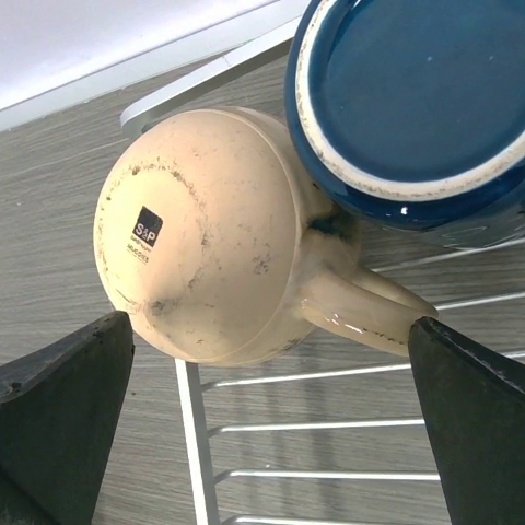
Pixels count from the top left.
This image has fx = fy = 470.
<question>If a tape measure were stretched from the tan cup at (228, 245) to the navy cup at (450, 92), which way would it unroll in the image, left or right?</question>
<answer>right</answer>
<question>If I crop the image to keep only what lies right of the gripper, will the navy cup at (450, 92) still be in the crop?</question>
<answer>yes</answer>
